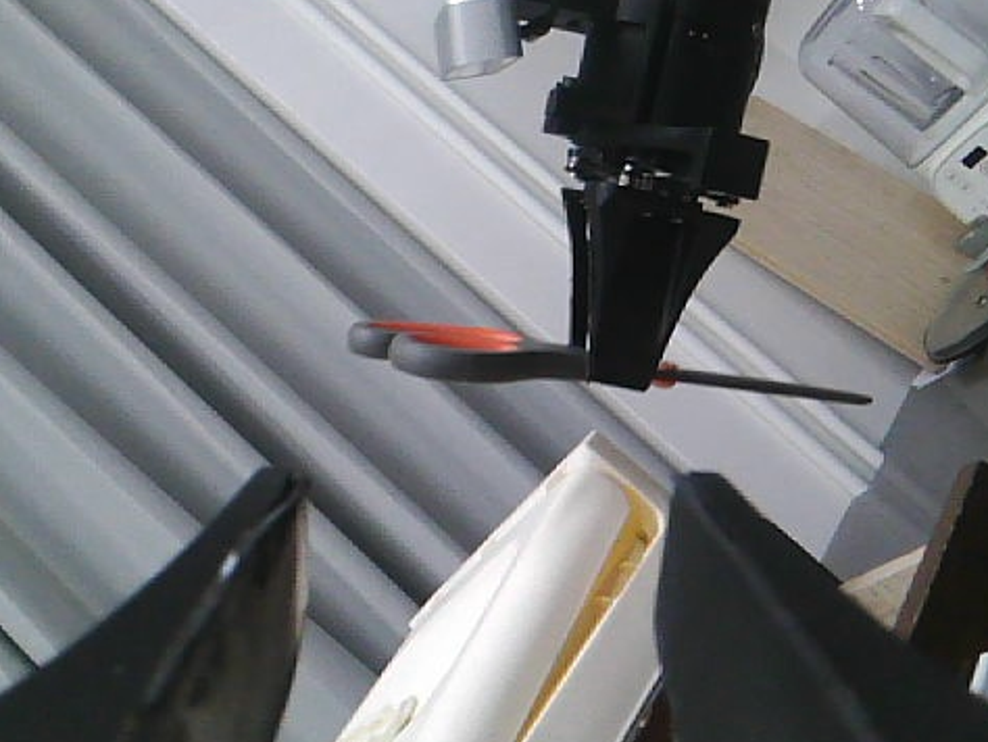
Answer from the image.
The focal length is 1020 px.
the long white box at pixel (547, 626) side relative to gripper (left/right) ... right
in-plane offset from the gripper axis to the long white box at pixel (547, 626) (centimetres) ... 2.6 to the right / 19.0 down
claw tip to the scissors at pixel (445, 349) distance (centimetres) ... 18.2
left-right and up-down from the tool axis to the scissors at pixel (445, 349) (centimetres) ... 0.9 to the left / 6.0 down
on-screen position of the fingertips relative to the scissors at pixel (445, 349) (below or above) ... below
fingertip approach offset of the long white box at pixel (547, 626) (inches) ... 8.2
